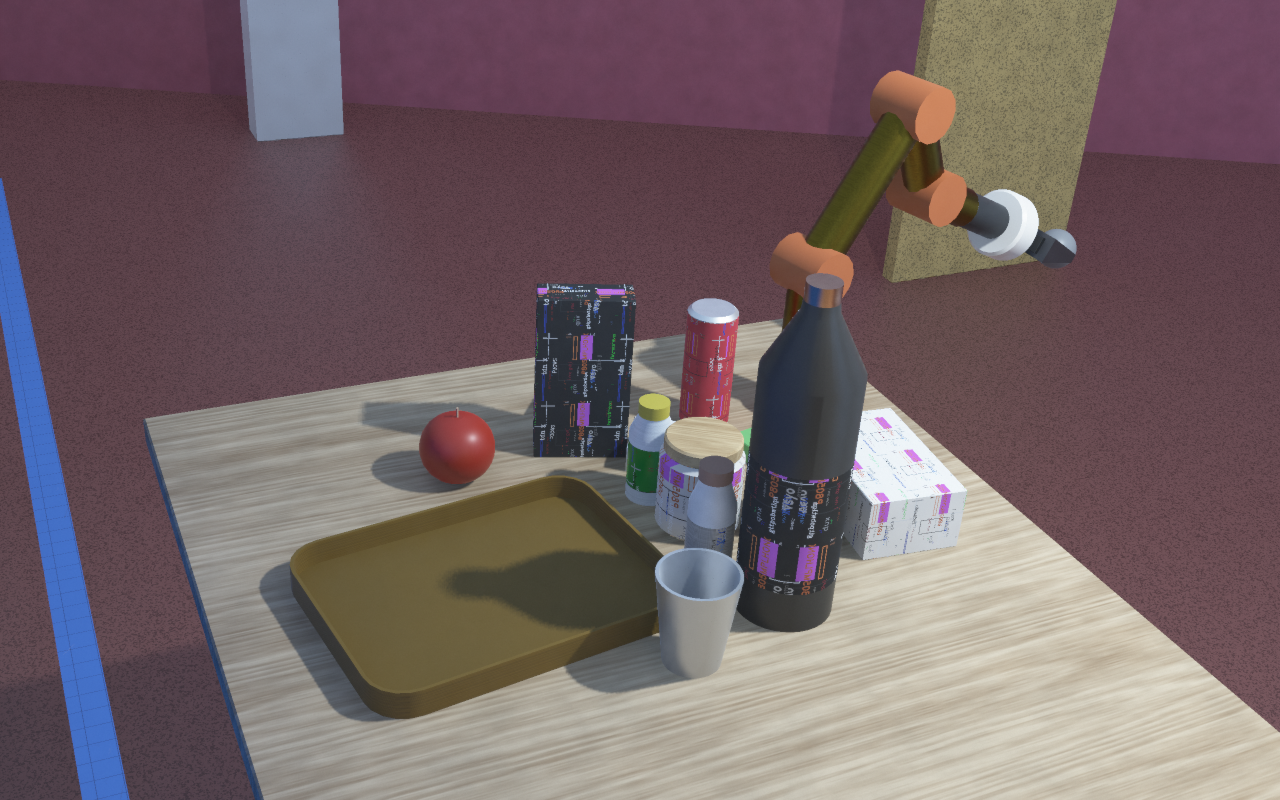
Quick question, how long is the cup in cm? Roughly 10 cm.
How wide must the gripper open to fit around the cup in cm? Roughly 6 cm.
How far apart are the cup at (694, 619) and the tray at (477, 593) in real space, point to point in cm? Roughly 22 cm.
Which is closer: the bottle at (646, 448), the cup? The cup.
What is the depth value of the tray in cm? Roughly 125 cm.
